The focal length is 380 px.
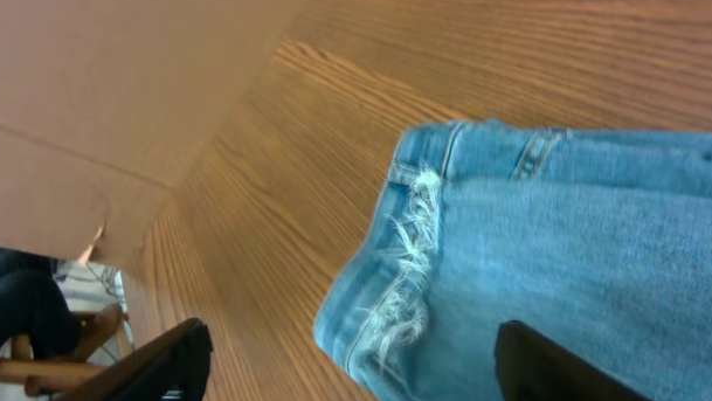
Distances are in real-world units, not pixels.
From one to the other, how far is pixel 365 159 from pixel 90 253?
1.493 ft

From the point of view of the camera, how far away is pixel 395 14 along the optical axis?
0.394 m

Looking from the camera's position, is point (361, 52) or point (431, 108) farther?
point (361, 52)

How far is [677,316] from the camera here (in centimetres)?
17.4

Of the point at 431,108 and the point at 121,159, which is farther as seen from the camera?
the point at 121,159

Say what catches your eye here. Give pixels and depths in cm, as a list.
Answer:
- white frayed hem [408, 261]: 24.1 cm

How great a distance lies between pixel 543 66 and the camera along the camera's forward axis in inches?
10.70

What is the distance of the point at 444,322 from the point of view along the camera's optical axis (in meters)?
0.223

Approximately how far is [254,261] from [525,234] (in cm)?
26.3

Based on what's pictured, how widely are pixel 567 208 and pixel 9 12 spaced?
0.551 m

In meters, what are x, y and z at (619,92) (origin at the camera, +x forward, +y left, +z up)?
(0.234, -0.163, 0.066)

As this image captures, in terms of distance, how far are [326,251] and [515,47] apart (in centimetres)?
22.2

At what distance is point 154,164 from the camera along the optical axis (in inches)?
20.95

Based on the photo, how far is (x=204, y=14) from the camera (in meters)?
0.477

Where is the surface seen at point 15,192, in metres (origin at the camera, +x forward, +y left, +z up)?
(0.473, 0.433, 0.010)

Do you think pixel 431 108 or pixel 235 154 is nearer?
pixel 431 108

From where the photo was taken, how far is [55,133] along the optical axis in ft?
1.517

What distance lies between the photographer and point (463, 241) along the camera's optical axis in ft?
0.747
